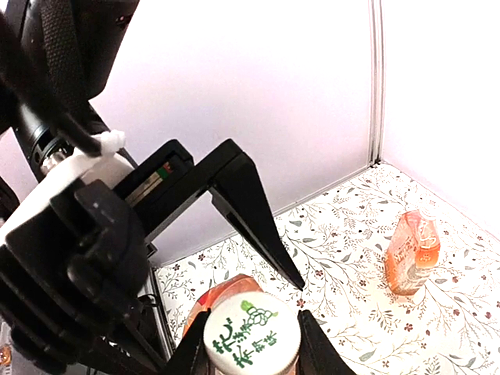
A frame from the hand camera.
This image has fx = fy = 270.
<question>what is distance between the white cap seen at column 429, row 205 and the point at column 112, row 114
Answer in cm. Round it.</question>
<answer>54</answer>
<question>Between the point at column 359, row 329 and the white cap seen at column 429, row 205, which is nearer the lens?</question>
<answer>white cap seen at column 429, row 205</answer>
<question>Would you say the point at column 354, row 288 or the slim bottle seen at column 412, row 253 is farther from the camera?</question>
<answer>point at column 354, row 288</answer>
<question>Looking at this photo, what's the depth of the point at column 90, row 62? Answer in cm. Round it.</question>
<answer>10</answer>
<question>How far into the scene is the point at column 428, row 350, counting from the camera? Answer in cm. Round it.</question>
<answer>32</answer>
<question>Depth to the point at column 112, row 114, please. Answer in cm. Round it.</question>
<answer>43</answer>
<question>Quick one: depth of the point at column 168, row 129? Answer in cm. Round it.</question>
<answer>49</answer>
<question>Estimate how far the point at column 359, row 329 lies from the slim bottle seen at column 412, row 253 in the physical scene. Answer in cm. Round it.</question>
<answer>16</answer>
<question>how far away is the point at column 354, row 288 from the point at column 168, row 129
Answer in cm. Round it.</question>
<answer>47</answer>
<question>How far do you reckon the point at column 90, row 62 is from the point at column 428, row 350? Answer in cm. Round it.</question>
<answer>55</answer>
